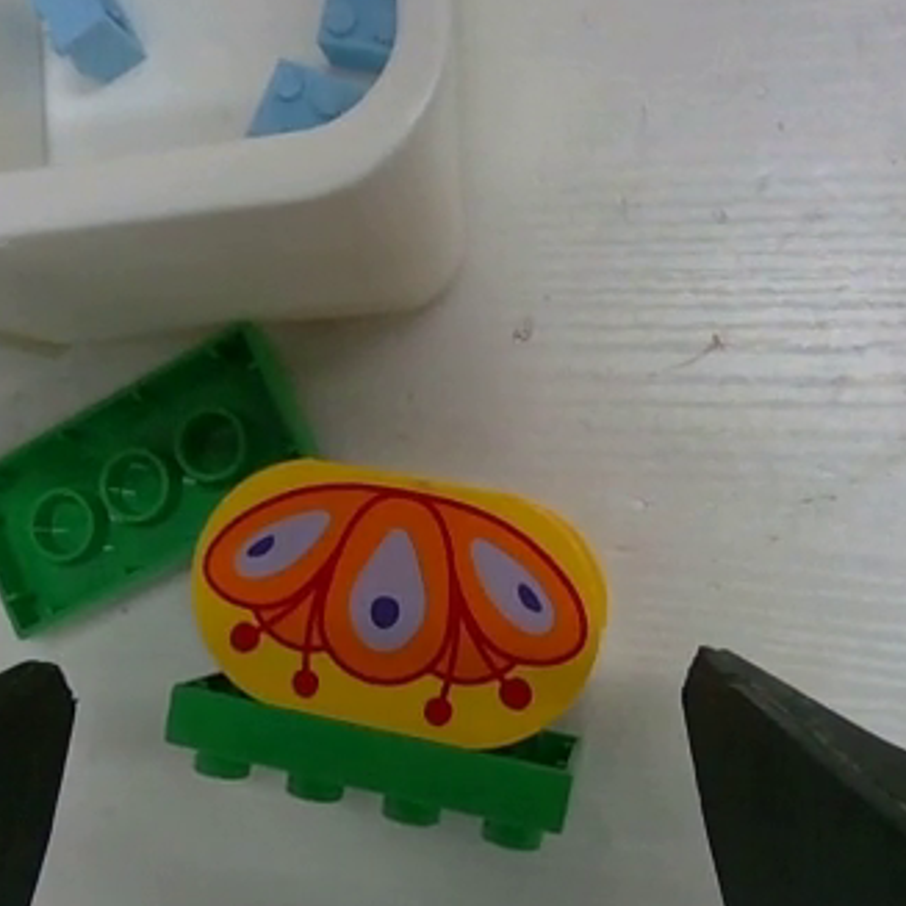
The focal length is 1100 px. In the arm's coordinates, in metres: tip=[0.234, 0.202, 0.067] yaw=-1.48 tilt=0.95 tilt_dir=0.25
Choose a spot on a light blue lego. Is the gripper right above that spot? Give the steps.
Light blue lego: at (78, 6)
Where the gripper would land: (398, 675)
Gap right in the picture ≈ -0.056 m
Gap up in the picture ≈ 0.113 m
Picture right, in the arm's axes = (cos(yaw), sin(yaw)) = (cos(-1.48), sin(-1.48)) = (0.091, -0.996)
Picture up, in the arm's axes = (-sin(yaw), cos(yaw)) = (0.996, 0.091)
Move = gap right × picture right + gap up × picture up = -0.056 × (0.091, -0.996) + 0.113 × (0.996, 0.091) = (0.107, 0.066) m
New position = tip + move = (0.234, 0.202) + (0.107, 0.066) = (0.341, 0.268) m
Distance to move = √(0.107² + 0.066²) = 0.126 m
Lined up (within 0.02 m)? 0.126 ≥ 0.02, so no
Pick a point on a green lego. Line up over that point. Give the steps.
Green lego: at (95, 505)
Where the gripper would land: (398, 675)
Gap right in the picture ≈ -0.062 m
Gap up in the picture ≈ 0.029 m
Picture right, in the arm's axes = (cos(yaw), sin(yaw)) = (cos(-1.48), sin(-1.48)) = (0.091, -0.996)
Picture up, in the arm's axes = (-sin(yaw), cos(yaw)) = (0.996, 0.091)
Move = gap right × picture right + gap up × picture up = -0.062 × (0.091, -0.996) + 0.029 × (0.996, 0.091) = (0.023, 0.064) m
New position = tip + move = (0.234, 0.202) + (0.023, 0.064) = (0.257, 0.266) m
Distance to move = √(0.023² + 0.064²) = 0.068 m
Lined up before moving (within 0.02 m)? 0.068 ≥ 0.02, so no
